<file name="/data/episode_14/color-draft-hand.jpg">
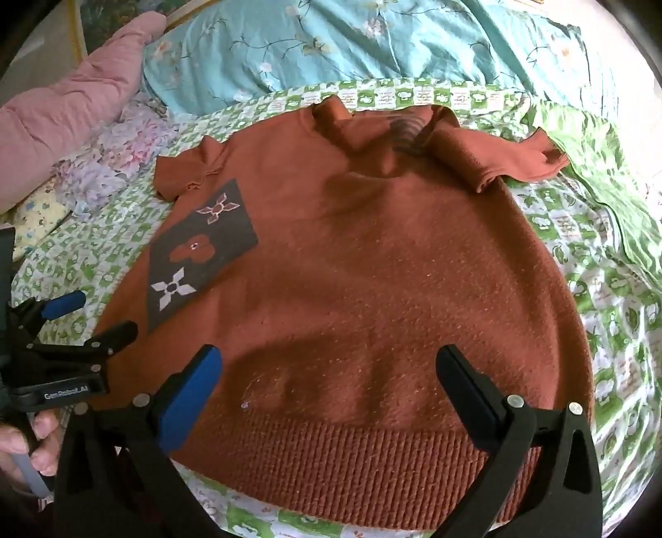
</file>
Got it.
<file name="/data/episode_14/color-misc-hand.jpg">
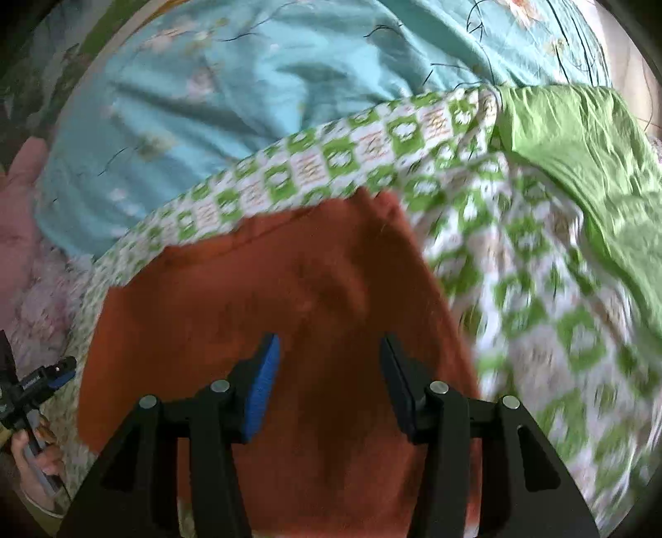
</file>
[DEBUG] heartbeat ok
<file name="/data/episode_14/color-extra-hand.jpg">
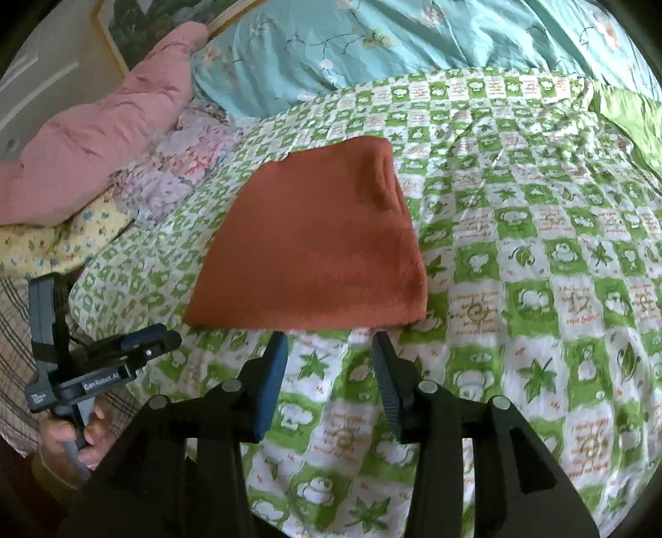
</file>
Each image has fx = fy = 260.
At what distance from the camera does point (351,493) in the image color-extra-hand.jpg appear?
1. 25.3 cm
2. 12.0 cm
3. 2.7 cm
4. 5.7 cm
2.
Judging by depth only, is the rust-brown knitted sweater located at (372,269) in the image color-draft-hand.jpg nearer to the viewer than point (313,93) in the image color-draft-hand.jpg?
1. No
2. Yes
2.
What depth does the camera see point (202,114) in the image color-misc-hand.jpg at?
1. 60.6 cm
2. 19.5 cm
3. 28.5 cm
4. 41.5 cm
3.
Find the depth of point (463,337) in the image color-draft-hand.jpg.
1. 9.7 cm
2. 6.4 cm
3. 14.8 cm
3.
